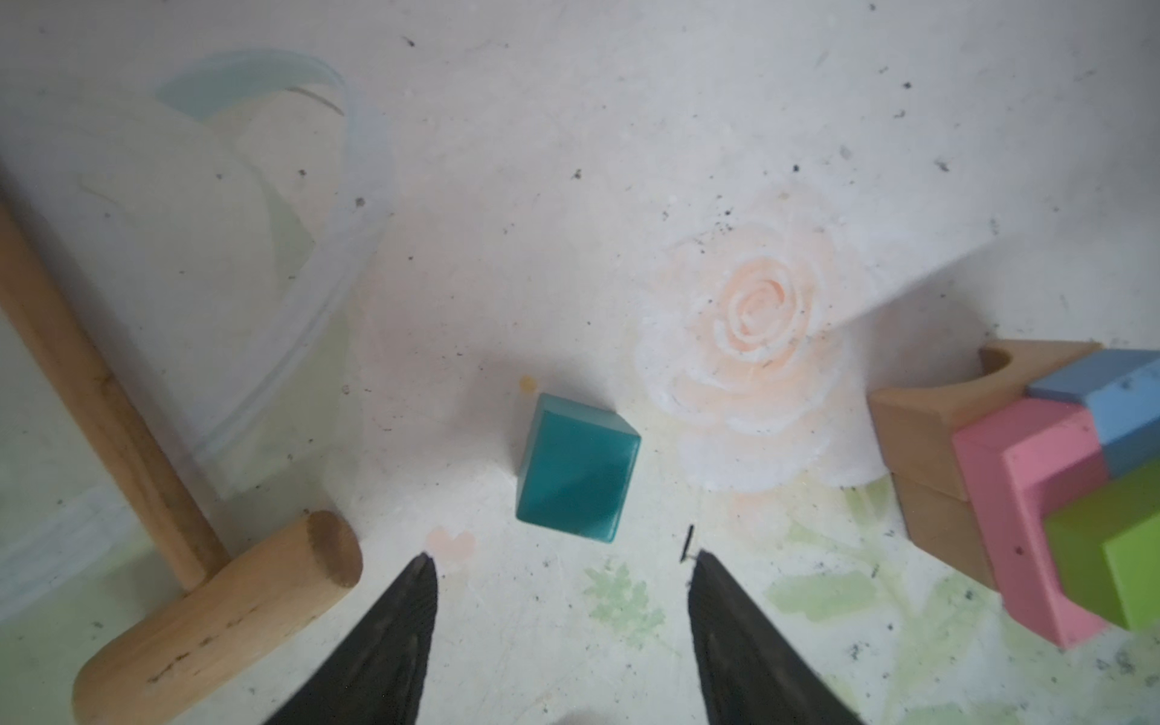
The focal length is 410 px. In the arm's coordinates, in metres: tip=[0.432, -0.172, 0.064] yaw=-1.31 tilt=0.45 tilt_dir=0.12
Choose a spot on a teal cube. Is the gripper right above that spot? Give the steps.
Teal cube: at (582, 449)
Spot straight below the gripper: (556, 538)
Offset right in the picture ≈ 0.007 m
Offset up in the picture ≈ 0.024 m
Picture right, in the arm's axes = (cos(yaw), sin(yaw)) = (cos(-1.31), sin(-1.31)) = (0.258, -0.966)
Picture up, in the arm's axes = (-sin(yaw), cos(yaw)) = (0.966, 0.258)
Move = offset right * picture right + offset up * picture up = 0.007 * (0.258, -0.966) + 0.024 * (0.966, 0.258) = (0.025, -0.001) m
New position = tip + move = (0.432, -0.172) + (0.025, -0.001) = (0.457, -0.173) m
Length of the move = sqrt(0.025^2 + (-0.001)^2) = 0.025 m
Lined up (within 0.02 m)? 0.025 >= 0.02, so no
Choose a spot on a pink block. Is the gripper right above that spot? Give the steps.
Pink block: at (1033, 464)
Spot straight below the gripper: (556, 538)
Offset right in the picture ≈ 0.130 m
Offset up in the picture ≈ 0.020 m
Picture right, in the arm's axes = (cos(yaw), sin(yaw)) = (cos(-1.31), sin(-1.31)) = (0.258, -0.966)
Picture up, in the arm's axes = (-sin(yaw), cos(yaw)) = (0.966, 0.258)
Move = offset right * picture right + offset up * picture up = 0.130 * (0.258, -0.966) + 0.020 * (0.966, 0.258) = (0.053, -0.120) m
New position = tip + move = (0.432, -0.172) + (0.053, -0.120) = (0.485, -0.292) m
Length of the move = sqrt(0.053^2 + (-0.120)^2) = 0.131 m
Lined up (within 0.02 m)? 0.131 >= 0.02, so no
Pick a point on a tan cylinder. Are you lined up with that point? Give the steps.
Tan cylinder: at (175, 658)
Spot straight below the gripper: (556, 538)
Offset right in the picture ≈ -0.103 m
Offset up in the picture ≈ -0.027 m
Picture right, in the arm's axes = (cos(yaw), sin(yaw)) = (cos(-1.31), sin(-1.31)) = (0.258, -0.966)
Picture up, in the arm's axes = (-sin(yaw), cos(yaw)) = (0.966, 0.258)
Move = offset right * picture right + offset up * picture up = -0.103 * (0.258, -0.966) + (-0.027) * (0.966, 0.258) = (-0.053, 0.093) m
New position = tip + move = (0.432, -0.172) + (-0.053, 0.093) = (0.379, -0.079) m
Length of the move = sqrt((-0.053)^2 + 0.093^2) = 0.107 m
Lined up (within 0.02 m)? 0.107 >= 0.02, so no
